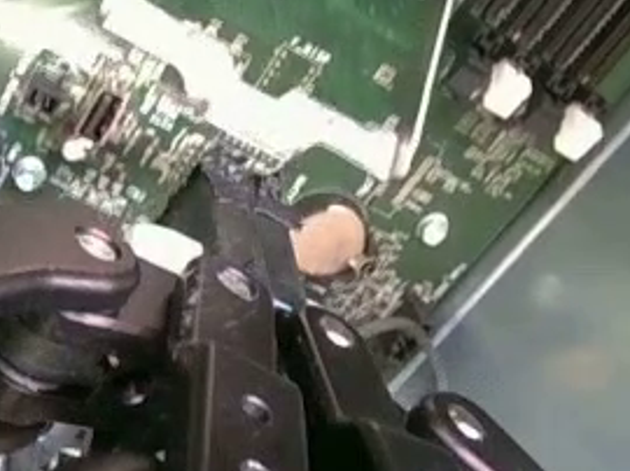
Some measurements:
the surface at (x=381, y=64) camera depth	0.215 m
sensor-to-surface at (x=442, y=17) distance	0.212 m
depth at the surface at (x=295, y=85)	0.215 m
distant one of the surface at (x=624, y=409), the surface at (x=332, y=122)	the surface at (x=332, y=122)
